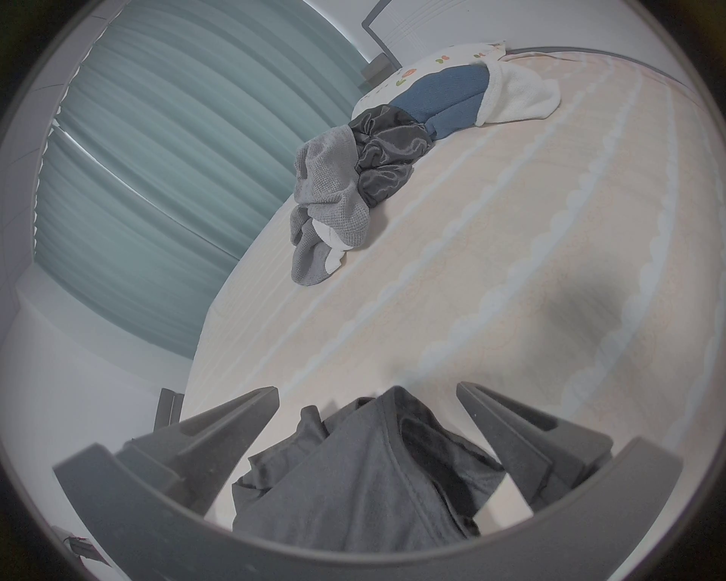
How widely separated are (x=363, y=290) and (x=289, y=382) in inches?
5.61

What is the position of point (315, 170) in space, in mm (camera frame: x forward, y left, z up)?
(224, 60, 155)

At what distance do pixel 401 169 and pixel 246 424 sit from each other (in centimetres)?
32.2

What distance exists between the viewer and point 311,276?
284mm

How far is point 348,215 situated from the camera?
209mm

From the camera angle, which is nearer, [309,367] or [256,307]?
[309,367]

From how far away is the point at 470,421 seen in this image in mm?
94

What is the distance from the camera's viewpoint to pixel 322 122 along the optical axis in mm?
1027

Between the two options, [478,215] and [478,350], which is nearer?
[478,350]

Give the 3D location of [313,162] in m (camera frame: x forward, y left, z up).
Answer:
(0.227, 0.065, 0.169)

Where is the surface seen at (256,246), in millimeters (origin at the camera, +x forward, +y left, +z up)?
(893, 526, 224)

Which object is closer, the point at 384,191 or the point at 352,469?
the point at 352,469

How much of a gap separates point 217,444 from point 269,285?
43.1cm

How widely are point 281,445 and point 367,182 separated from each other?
34.5cm

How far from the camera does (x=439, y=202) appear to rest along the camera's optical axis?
0.645 ft

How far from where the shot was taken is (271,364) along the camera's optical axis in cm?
26.2

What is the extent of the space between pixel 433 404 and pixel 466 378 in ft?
0.089

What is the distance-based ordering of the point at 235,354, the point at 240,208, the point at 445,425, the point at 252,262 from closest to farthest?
the point at 445,425, the point at 235,354, the point at 252,262, the point at 240,208

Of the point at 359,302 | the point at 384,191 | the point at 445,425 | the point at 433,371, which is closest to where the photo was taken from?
the point at 445,425

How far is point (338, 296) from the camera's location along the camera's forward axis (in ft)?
0.763

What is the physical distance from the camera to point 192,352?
1.815 m

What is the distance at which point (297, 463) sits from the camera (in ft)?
0.440

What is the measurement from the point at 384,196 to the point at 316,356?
23.1 cm
